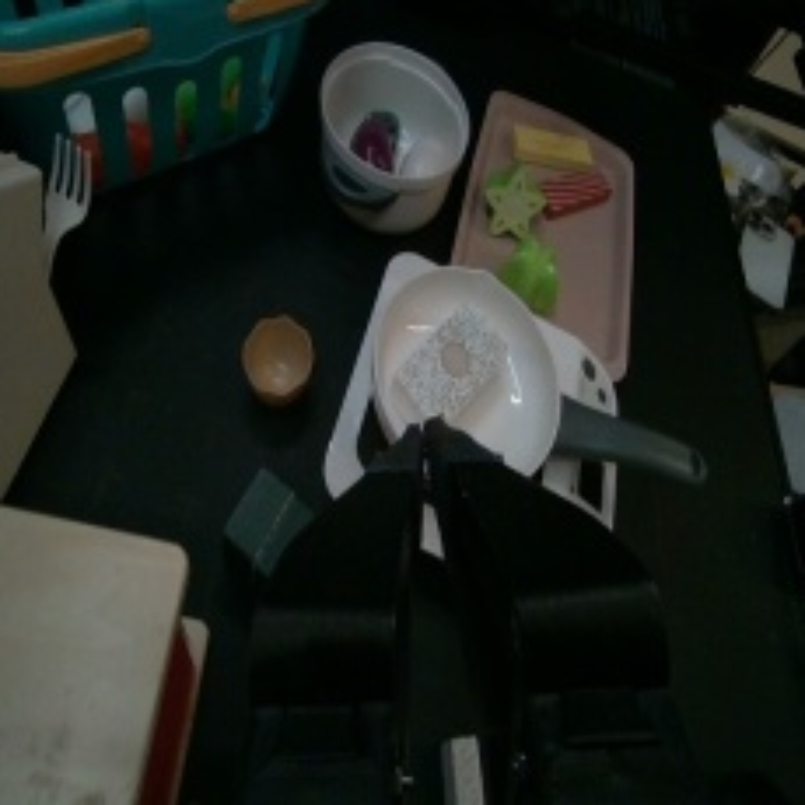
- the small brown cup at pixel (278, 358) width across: 4.4 centimeters
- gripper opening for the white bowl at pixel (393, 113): 11.5 centimeters
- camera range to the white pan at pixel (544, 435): 32.0 centimeters
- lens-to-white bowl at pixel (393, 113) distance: 47.8 centimeters
